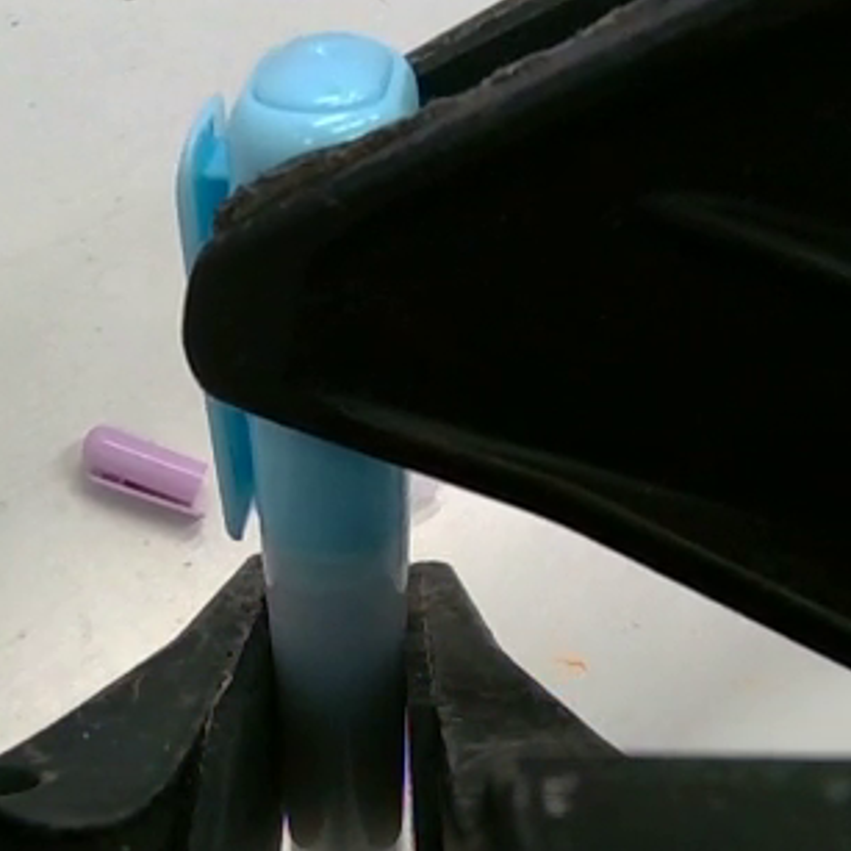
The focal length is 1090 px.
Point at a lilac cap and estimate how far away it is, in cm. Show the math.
Position in the image: (126, 464)
Opposite edges: (84, 449), (200, 487)
Apparent span = √((200 − 84)² + (487 − 449)²) = 122 px
Physical span ≈ 3.9 cm
Distance from the camera = focal length × physical span ÷ apparent span = 1090 × 3.9 ÷ 122 = 34.8 cm
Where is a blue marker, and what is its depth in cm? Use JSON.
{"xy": [331, 500], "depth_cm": 9.7}
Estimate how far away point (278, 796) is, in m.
0.118
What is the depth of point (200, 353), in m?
0.080
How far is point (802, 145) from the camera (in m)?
0.062
